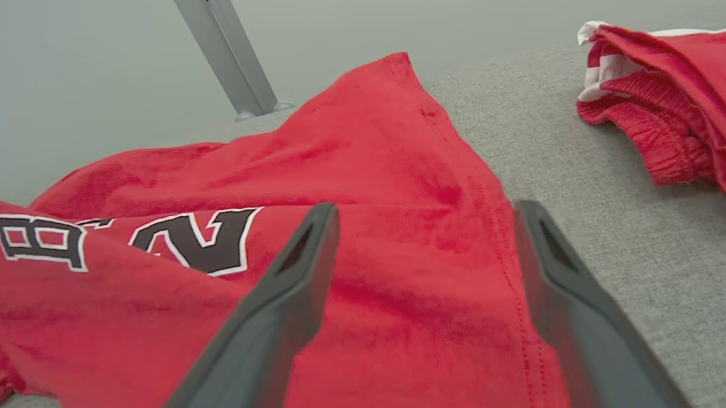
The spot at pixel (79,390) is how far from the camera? ~20.7 cm
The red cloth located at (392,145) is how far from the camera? ~27.4 cm
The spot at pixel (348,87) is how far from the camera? ~33.1 cm
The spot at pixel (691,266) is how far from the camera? ~16.7 cm
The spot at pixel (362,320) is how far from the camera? ~19.1 cm
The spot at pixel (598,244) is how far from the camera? ~18.8 cm
